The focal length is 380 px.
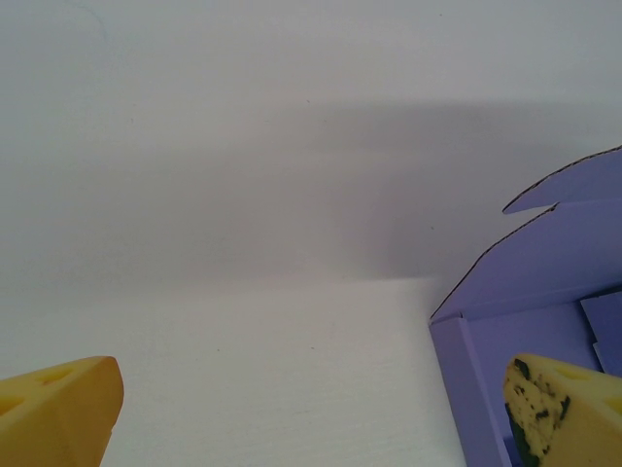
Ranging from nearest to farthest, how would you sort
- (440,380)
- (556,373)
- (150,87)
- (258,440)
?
(556,373) → (258,440) → (440,380) → (150,87)

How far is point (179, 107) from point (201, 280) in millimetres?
145

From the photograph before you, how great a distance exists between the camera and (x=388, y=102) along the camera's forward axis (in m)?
0.345

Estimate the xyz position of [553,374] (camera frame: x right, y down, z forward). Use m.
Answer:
(0.050, 0.029, 0.077)

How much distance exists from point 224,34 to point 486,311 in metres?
0.319

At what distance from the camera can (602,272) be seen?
0.249 meters

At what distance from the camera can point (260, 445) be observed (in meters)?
0.234

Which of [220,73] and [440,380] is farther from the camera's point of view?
[220,73]

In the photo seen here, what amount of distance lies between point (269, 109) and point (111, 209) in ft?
0.485

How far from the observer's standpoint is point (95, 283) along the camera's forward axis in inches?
9.88

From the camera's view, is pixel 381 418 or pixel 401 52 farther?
pixel 401 52

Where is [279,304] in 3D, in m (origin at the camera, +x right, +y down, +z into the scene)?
(-0.020, 0.049, 0.266)

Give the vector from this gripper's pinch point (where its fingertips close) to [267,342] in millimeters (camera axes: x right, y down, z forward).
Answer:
(-29, 39, 163)

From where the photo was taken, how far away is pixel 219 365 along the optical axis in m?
0.246

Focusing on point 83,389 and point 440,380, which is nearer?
point 83,389

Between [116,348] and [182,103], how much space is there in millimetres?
193

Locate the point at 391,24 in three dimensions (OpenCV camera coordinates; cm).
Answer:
(8.4, -21.0, 38.1)

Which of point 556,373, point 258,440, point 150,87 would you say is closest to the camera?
point 556,373

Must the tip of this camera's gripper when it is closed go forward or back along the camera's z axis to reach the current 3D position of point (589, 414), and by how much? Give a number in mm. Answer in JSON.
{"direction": "back", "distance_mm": 27}

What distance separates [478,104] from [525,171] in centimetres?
7.8

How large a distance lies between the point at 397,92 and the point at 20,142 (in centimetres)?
30.9

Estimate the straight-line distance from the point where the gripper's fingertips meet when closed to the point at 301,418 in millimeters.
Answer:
172

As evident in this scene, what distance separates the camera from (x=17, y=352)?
0.230m

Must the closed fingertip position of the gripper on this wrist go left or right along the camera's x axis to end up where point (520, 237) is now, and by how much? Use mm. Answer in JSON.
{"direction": "right", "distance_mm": 98}

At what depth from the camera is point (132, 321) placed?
247 millimetres

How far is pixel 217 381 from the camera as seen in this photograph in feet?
0.795

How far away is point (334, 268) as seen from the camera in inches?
11.09
